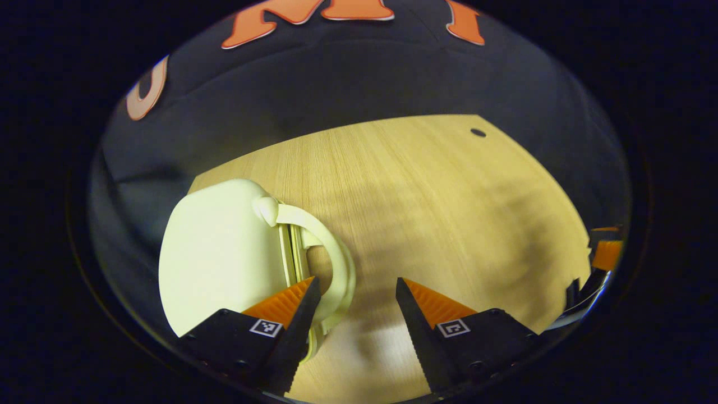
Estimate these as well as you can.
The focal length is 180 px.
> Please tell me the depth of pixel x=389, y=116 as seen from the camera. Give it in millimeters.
411
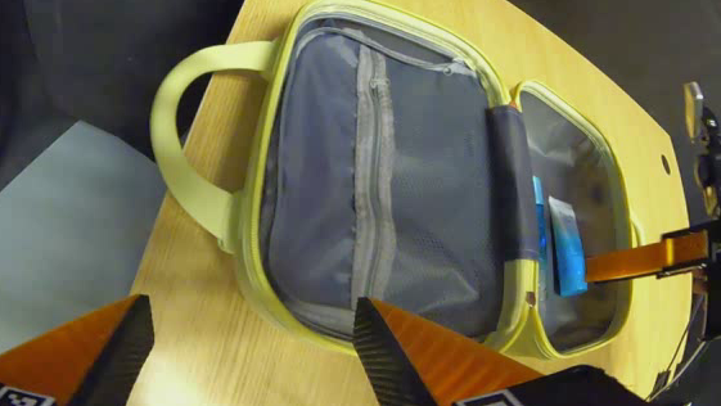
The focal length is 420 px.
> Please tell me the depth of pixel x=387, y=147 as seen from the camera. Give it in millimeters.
329
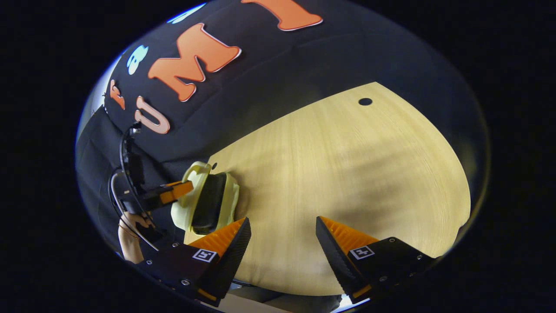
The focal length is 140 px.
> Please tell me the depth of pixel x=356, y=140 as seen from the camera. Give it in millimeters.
351
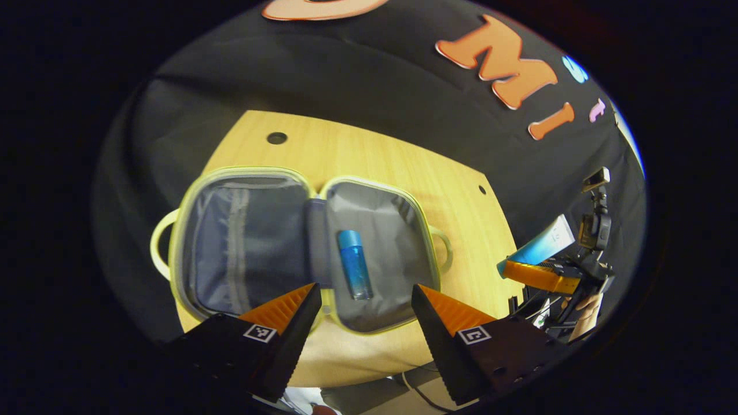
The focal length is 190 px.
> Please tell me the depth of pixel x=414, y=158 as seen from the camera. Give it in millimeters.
635
